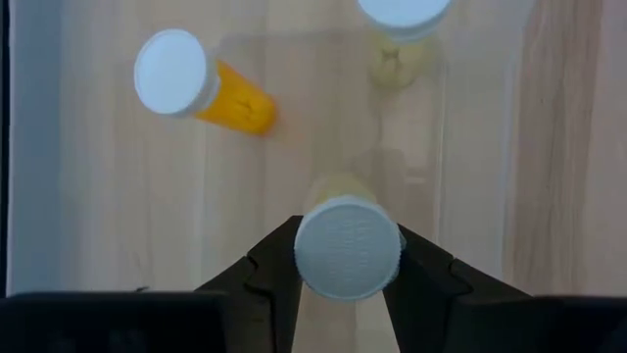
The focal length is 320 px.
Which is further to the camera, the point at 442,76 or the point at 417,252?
the point at 442,76

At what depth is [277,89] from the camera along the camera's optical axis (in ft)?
0.556

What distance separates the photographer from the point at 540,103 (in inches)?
5.82

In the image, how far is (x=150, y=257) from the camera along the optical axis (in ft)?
0.610

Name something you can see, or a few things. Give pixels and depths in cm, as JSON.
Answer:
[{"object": "white-capped pill bottle", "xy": [347, 244], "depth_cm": 7.7}]

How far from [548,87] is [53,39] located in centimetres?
28.7

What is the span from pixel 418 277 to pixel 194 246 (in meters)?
0.143

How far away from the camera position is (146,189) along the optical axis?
0.188m

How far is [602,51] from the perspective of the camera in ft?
0.470

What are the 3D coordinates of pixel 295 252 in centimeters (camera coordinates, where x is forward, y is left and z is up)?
(7.8, 0.5, -1.8)

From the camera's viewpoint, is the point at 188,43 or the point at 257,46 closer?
the point at 188,43

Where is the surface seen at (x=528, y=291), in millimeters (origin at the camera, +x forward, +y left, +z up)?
(147, -99, -52)

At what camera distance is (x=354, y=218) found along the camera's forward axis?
76 mm

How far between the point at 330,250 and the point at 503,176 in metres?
0.114

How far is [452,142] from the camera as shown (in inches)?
6.10

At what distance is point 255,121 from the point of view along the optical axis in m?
0.150

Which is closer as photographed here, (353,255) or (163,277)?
(353,255)

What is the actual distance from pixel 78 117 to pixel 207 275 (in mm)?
130
